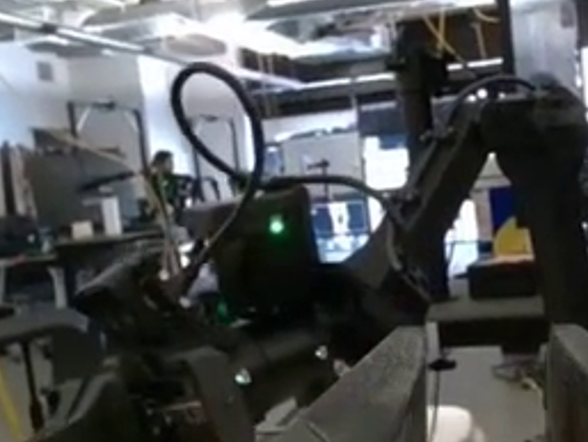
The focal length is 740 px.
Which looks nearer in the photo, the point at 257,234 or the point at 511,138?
the point at 257,234

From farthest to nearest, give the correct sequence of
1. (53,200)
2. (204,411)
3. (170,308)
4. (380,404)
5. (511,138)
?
(53,200) > (511,138) > (170,308) > (204,411) > (380,404)

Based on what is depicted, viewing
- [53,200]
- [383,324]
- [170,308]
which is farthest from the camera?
[53,200]

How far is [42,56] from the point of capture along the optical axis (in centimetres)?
567.2

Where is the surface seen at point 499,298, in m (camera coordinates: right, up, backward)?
(0.303, -0.114, -1.058)

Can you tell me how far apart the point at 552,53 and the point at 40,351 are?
10.298 ft

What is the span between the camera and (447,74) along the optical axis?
1.16 metres

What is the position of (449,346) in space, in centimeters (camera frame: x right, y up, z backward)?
(22.7, -18.3, -105.4)

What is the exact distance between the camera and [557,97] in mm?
576

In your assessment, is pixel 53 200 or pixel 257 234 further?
pixel 53 200

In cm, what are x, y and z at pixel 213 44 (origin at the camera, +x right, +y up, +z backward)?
(-55.0, 126.5, -554.1)

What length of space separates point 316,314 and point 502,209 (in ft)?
2.61

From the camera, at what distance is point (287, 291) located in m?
0.47

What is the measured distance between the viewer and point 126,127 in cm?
543.7

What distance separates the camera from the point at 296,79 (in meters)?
5.42

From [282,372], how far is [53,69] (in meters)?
5.61

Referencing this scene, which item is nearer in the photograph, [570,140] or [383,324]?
[383,324]

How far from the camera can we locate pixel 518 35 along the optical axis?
948mm

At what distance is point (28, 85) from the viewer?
5.65 metres

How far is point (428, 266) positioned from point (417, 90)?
2.138 feet

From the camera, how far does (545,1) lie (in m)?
1.15

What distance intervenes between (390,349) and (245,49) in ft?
18.24

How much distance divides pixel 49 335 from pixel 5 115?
2885mm
